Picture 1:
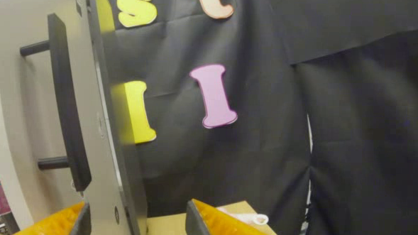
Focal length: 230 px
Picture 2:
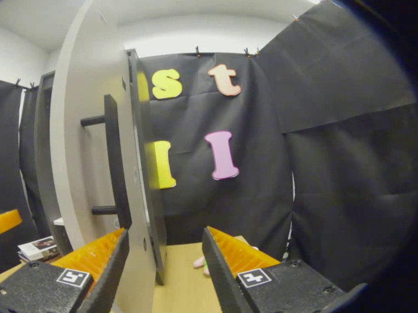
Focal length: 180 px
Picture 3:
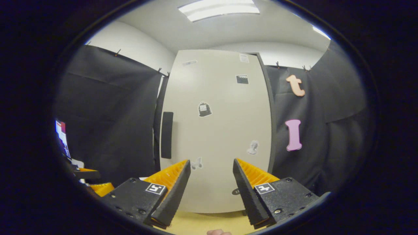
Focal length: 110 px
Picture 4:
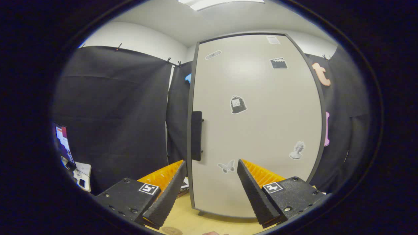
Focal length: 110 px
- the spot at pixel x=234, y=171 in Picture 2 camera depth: 40.4 in.
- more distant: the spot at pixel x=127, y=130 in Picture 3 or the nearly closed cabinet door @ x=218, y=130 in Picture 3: The spot at pixel x=127, y=130 in Picture 3.
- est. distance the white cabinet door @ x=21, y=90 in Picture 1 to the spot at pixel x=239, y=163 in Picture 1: 40.8 in.
